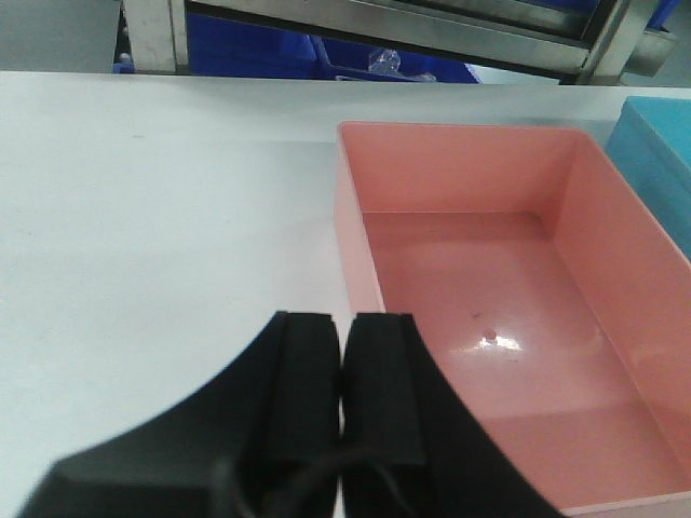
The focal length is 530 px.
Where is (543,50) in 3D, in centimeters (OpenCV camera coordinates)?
(27.4, -24.0, 71.1)

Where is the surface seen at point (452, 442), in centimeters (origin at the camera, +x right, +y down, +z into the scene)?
(1.6, 2.9, 7.5)

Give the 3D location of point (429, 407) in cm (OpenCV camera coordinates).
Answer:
(1.5, 2.7, 8.4)

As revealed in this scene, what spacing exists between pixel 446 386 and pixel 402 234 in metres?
0.41

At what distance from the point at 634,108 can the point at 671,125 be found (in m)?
0.08

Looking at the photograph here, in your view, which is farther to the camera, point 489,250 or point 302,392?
point 489,250

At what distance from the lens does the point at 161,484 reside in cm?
5.7

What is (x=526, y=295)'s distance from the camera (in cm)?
46.4

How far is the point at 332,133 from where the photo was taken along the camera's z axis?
58.1 cm

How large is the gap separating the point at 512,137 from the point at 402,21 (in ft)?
0.82

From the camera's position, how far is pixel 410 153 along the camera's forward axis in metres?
0.46

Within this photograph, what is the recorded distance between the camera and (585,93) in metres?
0.73

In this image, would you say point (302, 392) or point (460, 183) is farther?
point (460, 183)

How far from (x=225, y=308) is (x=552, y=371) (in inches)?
9.99

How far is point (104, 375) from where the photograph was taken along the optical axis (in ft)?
1.17

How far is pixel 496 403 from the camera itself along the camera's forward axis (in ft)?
1.26

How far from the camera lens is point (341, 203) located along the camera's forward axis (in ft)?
1.41

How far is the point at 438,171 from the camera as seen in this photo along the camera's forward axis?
48.2 cm

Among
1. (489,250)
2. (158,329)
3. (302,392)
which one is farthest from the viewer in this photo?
(489,250)

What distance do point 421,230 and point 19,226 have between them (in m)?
0.34

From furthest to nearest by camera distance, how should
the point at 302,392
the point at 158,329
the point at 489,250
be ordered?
the point at 489,250 > the point at 158,329 > the point at 302,392

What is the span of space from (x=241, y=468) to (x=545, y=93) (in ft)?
2.44

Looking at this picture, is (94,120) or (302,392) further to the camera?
(94,120)
